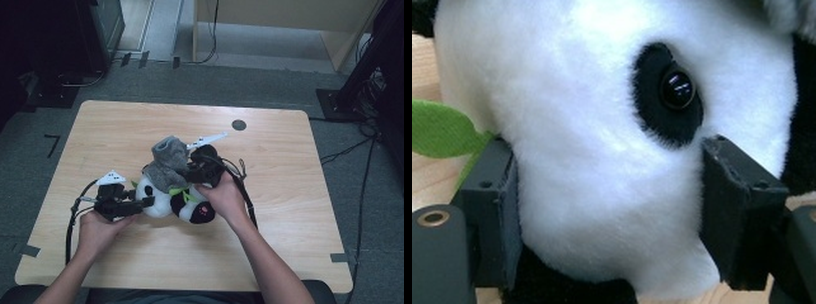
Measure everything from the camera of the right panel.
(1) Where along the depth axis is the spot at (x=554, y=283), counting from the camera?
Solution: Approximately 8.8 centimeters
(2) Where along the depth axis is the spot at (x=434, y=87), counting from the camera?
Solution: Approximately 15.7 centimeters
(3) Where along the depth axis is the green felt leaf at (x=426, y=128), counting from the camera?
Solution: Approximately 9.3 centimeters
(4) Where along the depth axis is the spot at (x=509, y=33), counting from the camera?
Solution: Approximately 8.8 centimeters
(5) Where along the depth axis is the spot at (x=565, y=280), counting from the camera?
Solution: Approximately 8.9 centimeters
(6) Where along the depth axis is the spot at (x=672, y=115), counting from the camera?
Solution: Approximately 8.4 centimeters
